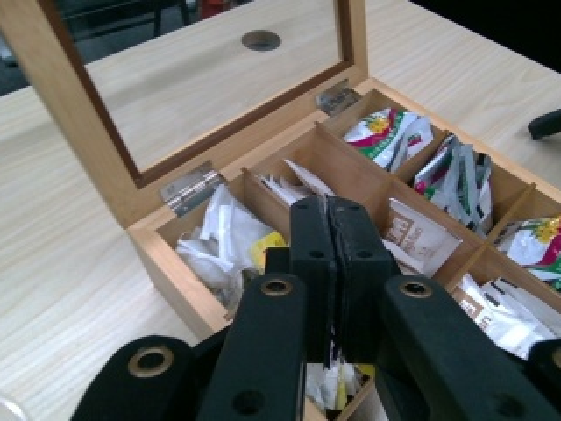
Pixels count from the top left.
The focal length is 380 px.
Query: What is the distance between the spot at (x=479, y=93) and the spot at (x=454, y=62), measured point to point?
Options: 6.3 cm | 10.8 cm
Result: 6.3 cm
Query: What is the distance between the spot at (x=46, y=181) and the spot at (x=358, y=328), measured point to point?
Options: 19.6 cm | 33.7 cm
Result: 33.7 cm
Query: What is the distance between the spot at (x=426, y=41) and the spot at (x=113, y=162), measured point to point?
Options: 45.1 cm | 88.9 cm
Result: 45.1 cm
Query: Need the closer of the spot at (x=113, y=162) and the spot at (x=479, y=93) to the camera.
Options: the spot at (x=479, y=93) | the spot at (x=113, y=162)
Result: the spot at (x=113, y=162)
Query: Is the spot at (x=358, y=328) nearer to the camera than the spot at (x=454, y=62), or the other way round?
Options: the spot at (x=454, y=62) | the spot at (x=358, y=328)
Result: the spot at (x=358, y=328)
